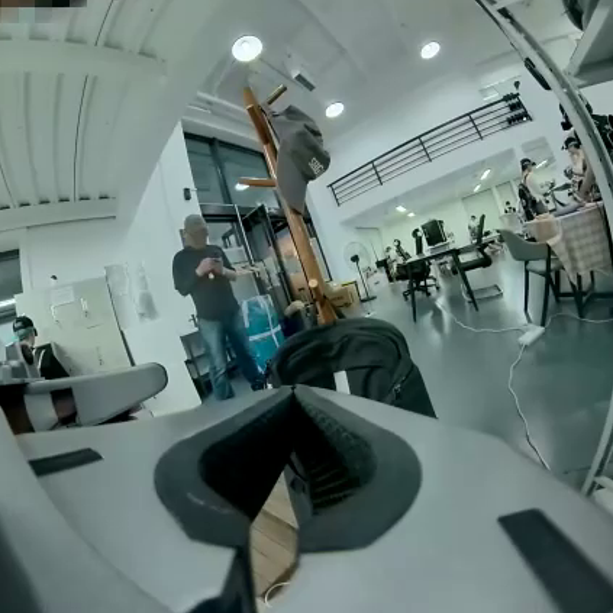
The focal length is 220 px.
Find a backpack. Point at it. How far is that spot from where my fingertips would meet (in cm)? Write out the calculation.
Where the fingertips would meet: at (278, 383), depth ≈ 10.7 cm
Backpack: at (348, 360), depth ≈ 35.7 cm
Ahead = object depth - fingertip depth = 35.7 - 10.7 = 25.0 cm
Right of the fingertips ≈ 10.3 cm
Down from the fingertips ≈ 8.4 cm
Total distance = sqrt(ahead^2 + right^2 + down^2) = sqrt(25.0^2 + 10.3^2 + 8.4^2) = 28.3 cm
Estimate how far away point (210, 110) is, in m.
3.729
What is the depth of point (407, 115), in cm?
448.1
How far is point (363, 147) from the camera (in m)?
5.519
